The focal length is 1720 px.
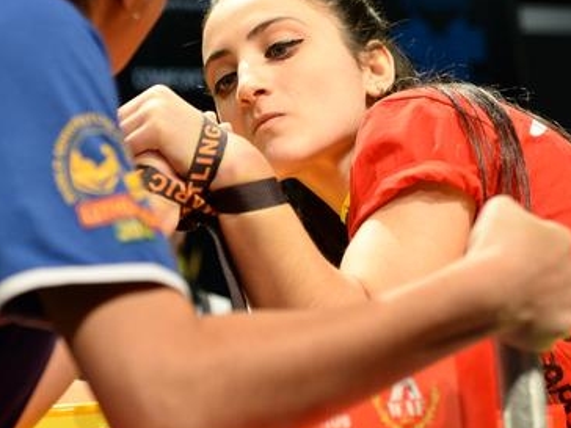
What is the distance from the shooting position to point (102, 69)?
3.77 feet

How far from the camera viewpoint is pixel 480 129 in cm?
183

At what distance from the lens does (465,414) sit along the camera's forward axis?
4.50 feet

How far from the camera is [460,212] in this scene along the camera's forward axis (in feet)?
5.79

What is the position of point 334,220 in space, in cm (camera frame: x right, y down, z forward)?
(7, 1, 232)

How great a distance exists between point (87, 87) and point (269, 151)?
1.12m

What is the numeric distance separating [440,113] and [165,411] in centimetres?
85

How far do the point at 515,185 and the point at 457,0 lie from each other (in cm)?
292

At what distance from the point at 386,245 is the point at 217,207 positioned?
0.18m

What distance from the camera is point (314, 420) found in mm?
1105

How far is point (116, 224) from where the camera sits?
1083 millimetres

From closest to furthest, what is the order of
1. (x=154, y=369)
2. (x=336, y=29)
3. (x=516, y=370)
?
(x=154, y=369), (x=516, y=370), (x=336, y=29)

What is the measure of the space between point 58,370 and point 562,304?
565mm

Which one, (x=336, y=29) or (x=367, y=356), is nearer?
(x=367, y=356)

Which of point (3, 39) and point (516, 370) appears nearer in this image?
point (3, 39)

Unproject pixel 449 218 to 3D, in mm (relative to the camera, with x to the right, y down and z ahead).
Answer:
(166, 5, 1753)

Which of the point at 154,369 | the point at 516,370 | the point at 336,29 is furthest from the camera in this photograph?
the point at 336,29

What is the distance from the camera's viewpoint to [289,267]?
170cm

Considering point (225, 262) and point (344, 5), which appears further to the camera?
point (344, 5)

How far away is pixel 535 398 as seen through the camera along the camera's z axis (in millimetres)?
1289

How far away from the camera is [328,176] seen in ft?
7.58

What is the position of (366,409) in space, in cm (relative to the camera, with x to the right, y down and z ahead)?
(6, 15, 132)

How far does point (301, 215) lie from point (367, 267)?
1.96 feet
